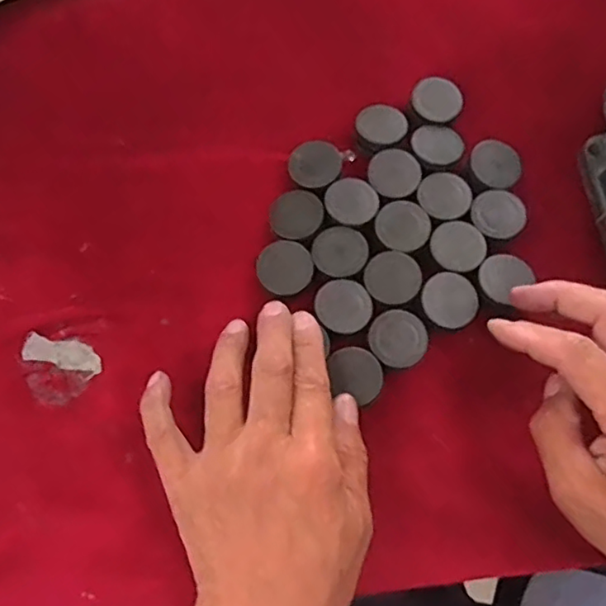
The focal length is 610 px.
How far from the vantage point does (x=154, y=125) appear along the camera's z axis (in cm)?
40.2

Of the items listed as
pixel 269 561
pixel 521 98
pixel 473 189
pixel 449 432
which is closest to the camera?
pixel 269 561

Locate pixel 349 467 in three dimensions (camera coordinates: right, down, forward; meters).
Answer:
(0.023, 0.080, 0.297)

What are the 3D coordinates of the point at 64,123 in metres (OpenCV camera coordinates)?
(-0.157, -0.119, 0.402)

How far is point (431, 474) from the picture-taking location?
0.324 meters

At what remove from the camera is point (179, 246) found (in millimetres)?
381

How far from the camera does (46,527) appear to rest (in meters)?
0.325

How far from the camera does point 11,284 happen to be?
0.368 m

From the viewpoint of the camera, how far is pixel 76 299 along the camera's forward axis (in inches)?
14.39

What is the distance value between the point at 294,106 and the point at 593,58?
0.215 meters

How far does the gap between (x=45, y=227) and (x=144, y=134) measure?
3.45 inches

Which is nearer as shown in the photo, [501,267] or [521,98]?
[501,267]

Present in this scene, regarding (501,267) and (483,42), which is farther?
(483,42)

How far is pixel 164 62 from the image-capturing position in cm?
41.3

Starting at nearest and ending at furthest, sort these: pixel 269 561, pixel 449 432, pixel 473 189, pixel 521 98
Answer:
pixel 269 561 → pixel 449 432 → pixel 473 189 → pixel 521 98

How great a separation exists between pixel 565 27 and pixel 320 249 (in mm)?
255

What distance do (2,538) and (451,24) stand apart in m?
0.429

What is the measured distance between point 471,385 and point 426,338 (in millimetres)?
35

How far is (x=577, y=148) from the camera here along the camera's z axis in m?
0.394

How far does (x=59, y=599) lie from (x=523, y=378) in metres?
0.267

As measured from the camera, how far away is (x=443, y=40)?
1.383 feet

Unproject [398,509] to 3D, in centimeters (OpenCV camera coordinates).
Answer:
(5.0, 10.7, 31.6)

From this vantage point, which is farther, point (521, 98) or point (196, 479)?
point (521, 98)
